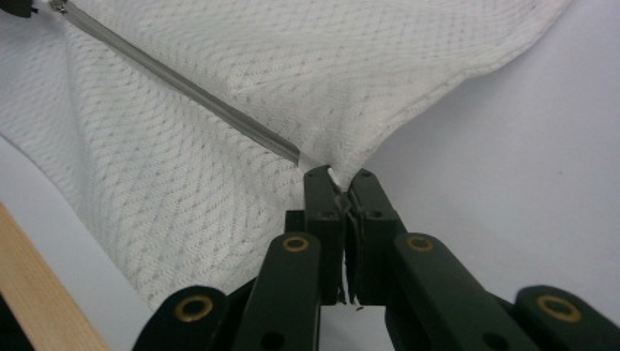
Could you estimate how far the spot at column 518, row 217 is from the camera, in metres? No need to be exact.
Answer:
0.14 m
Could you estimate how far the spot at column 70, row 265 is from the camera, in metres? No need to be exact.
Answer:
0.16 m
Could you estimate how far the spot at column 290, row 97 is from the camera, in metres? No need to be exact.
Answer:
0.15 m
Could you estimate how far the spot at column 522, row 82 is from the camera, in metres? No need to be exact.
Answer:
0.17 m
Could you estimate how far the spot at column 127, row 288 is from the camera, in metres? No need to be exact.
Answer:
0.15 m
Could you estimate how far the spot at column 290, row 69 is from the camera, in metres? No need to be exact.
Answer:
0.16 m
